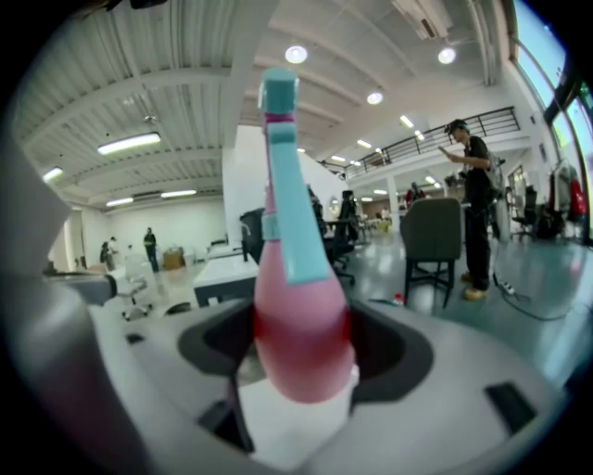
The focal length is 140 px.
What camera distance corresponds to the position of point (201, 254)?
15.589ft

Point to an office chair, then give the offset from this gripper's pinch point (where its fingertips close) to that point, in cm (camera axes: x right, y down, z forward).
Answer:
(431, 232), offset (79.1, -6.2, 56.0)

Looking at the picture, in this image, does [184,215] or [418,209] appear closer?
[418,209]

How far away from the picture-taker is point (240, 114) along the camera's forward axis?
4.791ft

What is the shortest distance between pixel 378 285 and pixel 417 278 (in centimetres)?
40.7

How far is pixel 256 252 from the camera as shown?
212.2 cm

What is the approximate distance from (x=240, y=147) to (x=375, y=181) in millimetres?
5140

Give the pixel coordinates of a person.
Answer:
(473, 198)

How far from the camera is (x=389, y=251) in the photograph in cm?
254.5

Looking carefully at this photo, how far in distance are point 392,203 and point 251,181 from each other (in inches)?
200.76

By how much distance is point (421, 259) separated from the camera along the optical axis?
75.2 cm

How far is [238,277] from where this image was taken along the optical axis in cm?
76.2

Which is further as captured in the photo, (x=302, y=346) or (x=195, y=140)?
(x=195, y=140)

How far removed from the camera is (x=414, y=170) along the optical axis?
3774mm

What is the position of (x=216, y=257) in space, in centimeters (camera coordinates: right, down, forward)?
(-101.1, 27.8, 148.8)

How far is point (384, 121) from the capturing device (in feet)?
13.37

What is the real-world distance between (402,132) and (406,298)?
6.67 metres

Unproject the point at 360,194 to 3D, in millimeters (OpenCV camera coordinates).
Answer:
(2973, -1995, 6588)
